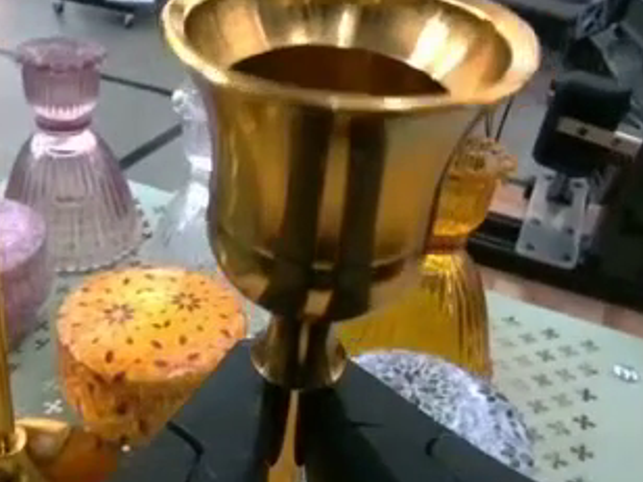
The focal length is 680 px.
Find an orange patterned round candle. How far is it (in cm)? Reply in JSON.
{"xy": [140, 349], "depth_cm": 21.2}
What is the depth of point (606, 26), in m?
0.641
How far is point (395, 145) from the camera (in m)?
0.067
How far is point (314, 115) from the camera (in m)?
0.065
